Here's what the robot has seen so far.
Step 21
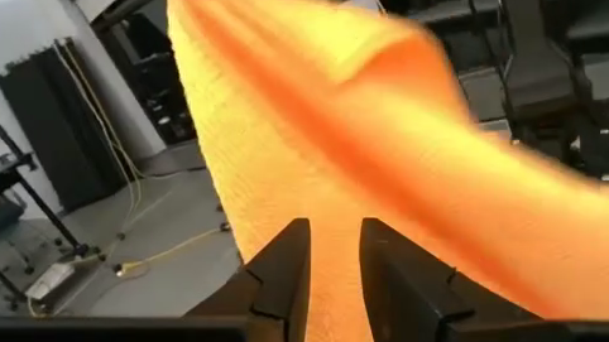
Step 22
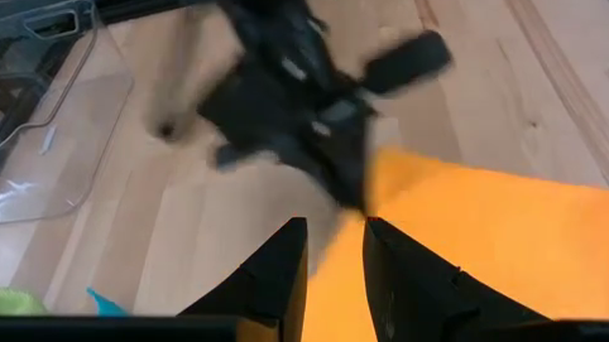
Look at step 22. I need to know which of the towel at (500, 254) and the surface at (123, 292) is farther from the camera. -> The surface at (123, 292).
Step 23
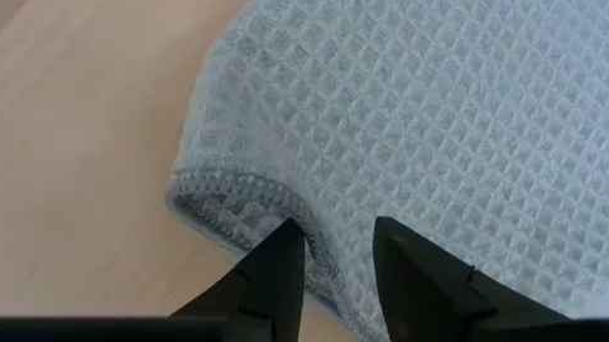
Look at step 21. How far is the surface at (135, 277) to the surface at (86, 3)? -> 2.99 m.
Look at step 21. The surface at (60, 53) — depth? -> 3.79 m.
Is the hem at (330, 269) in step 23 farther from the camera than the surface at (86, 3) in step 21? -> No.
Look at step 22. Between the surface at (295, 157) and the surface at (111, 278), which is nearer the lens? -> The surface at (295, 157).
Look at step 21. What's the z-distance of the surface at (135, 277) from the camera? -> 2.74 m.
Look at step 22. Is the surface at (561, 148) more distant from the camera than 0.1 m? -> Yes.
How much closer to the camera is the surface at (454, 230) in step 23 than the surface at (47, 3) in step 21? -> 3.65 m.
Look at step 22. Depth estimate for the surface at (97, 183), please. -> 0.43 m.
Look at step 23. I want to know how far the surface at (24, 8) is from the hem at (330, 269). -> 0.11 m.
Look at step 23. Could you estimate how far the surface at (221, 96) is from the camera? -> 0.11 m.
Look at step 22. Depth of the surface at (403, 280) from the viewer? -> 0.07 m.
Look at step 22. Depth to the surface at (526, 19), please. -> 0.44 m.
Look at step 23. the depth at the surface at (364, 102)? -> 0.13 m.
